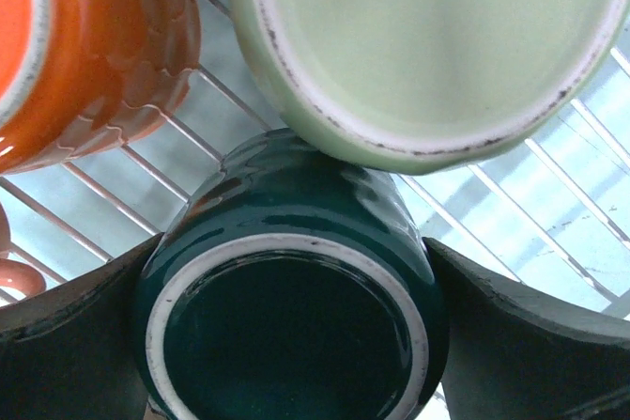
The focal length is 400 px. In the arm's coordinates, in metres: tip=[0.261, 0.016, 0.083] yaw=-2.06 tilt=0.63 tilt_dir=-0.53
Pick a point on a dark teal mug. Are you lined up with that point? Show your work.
Dark teal mug: pixel (288, 348)
Going straight down, the gripper lands at: (299, 246)
Offset right in the picture ≈ -0.004 m
Offset up in the picture ≈ -0.002 m
Picture right, in the arm's axes = (cos(yaw), sin(yaw)) = (cos(-2.06), sin(-2.06)) = (-0.470, -0.883)
Picture up, in the arm's axes = (-sin(yaw), cos(yaw)) = (0.883, -0.470)
Move = offset right × picture right + offset up × picture up = -0.004 × (-0.470, -0.883) + (-0.002) × (0.883, -0.470) = (0.000, 0.004) m
Goal = tip + move = (0.261, 0.016) + (0.000, 0.004) = (0.261, 0.020) m
Length of the move = √(0.000² + 0.004²) = 0.004 m
Lined up (within 0.02 m)? 0.004 < 0.02, so yes
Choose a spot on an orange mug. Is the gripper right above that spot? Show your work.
Orange mug: pixel (91, 66)
Going straight down, the gripper lands at: (299, 246)
Offset right in the picture ≈ -0.044 m
Offset up in the picture ≈ 0.061 m
Picture right, in the arm's axes = (cos(yaw), sin(yaw)) = (cos(-2.06), sin(-2.06)) = (-0.470, -0.883)
Picture up, in the arm's axes = (-sin(yaw), cos(yaw)) = (0.883, -0.470)
Move = offset right × picture right + offset up × picture up = -0.044 × (-0.470, -0.883) + 0.061 × (0.883, -0.470) = (0.075, 0.010) m
Goal = tip + move = (0.261, 0.016) + (0.075, 0.010) = (0.336, 0.026) m
Length of the move = √(0.075² + 0.010²) = 0.076 m
Lined up (within 0.02 m)? 0.076 ≥ 0.02, so no
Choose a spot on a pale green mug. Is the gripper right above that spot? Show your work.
Pale green mug: pixel (429, 47)
Going straight down, the gripper lands at: (299, 246)
Offset right in the picture ≈ 0.025 m
Offset up in the picture ≈ 0.063 m
Picture right, in the arm's axes = (cos(yaw), sin(yaw)) = (cos(-2.06), sin(-2.06)) = (-0.470, -0.883)
Picture up, in the arm's axes = (-sin(yaw), cos(yaw)) = (0.883, -0.470)
Move = offset right × picture right + offset up × picture up = 0.025 × (-0.470, -0.883) + 0.063 × (0.883, -0.470) = (0.044, -0.052) m
Goal = tip + move = (0.261, 0.016) + (0.044, -0.052) = (0.305, -0.036) m
Length of the move = √(0.044² + (-0.052)²) = 0.068 m
Lined up (within 0.02 m)? 0.068 ≥ 0.02, so no
